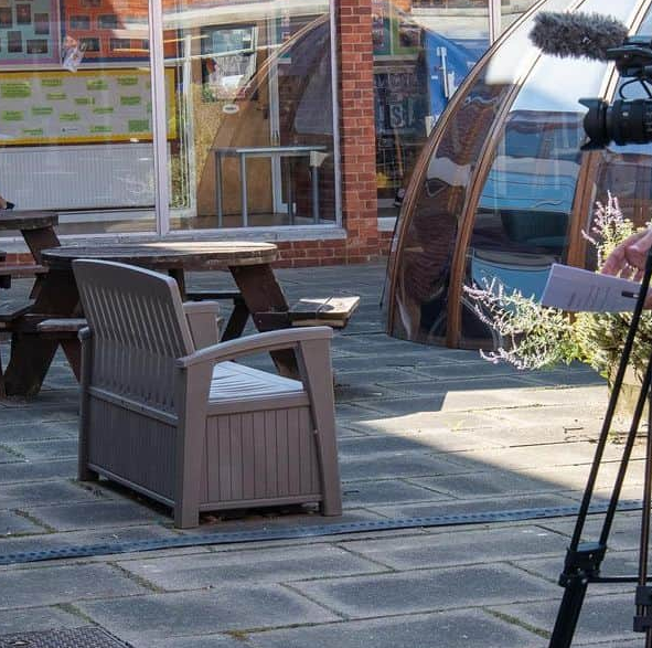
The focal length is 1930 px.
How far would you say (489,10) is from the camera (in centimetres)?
1926

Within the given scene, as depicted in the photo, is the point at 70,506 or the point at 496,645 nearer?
the point at 496,645

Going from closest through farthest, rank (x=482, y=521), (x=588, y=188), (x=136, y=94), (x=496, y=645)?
(x=496, y=645) < (x=482, y=521) < (x=588, y=188) < (x=136, y=94)

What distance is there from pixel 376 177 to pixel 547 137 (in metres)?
6.85

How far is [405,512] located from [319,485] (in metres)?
0.36

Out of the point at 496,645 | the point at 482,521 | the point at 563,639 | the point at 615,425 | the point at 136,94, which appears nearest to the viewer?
the point at 563,639

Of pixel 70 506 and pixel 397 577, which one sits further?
pixel 70 506

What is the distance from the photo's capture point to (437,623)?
583 cm

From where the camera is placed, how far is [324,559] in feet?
22.1

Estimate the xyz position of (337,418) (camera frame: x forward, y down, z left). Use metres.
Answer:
(9.84, 0.48, -0.06)

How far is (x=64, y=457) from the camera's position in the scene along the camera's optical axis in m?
8.87

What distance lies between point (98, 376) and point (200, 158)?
34.5 ft

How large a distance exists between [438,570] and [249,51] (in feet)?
41.6

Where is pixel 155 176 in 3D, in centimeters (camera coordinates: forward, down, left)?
(1849, -141, 163)

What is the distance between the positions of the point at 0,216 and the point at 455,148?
3.21 metres

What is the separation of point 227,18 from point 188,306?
437 inches

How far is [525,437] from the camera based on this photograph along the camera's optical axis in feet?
30.0

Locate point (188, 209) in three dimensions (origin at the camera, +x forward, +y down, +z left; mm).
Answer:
(18557, -1101, 1323)

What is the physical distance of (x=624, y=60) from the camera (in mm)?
3548

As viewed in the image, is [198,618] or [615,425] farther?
[615,425]

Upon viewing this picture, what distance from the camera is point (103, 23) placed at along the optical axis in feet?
60.0

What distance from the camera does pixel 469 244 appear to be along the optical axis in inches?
486

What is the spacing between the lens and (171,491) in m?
7.39
